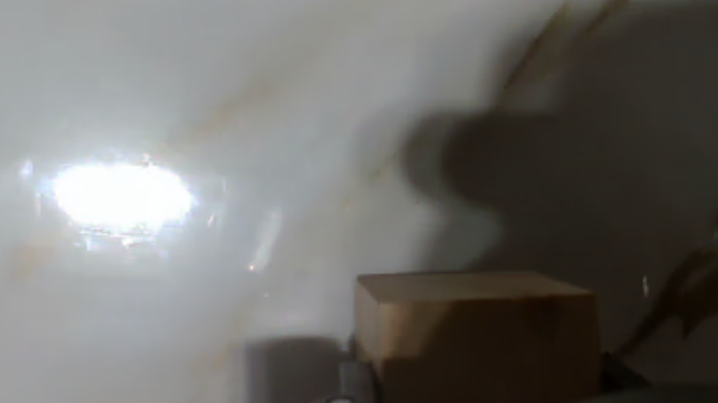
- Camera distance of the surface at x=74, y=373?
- 23.2 cm
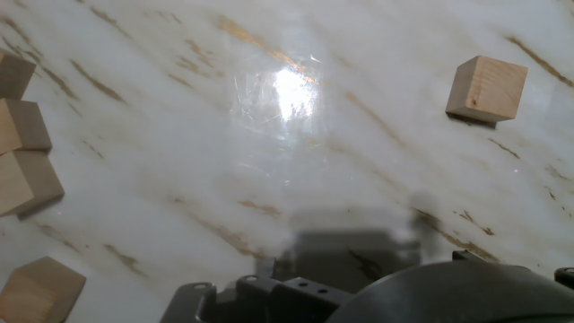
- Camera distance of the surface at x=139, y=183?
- 42.6 cm
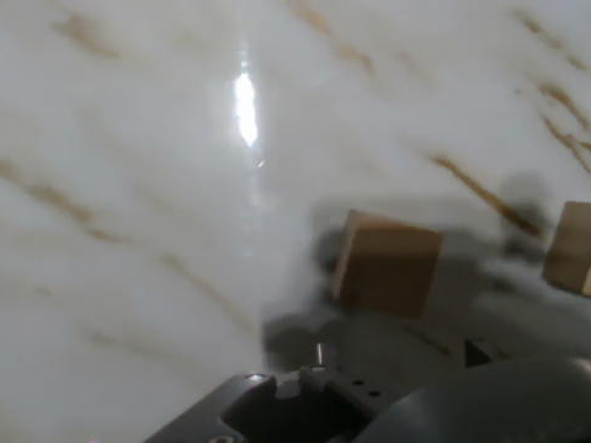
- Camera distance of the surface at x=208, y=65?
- 33.7 cm
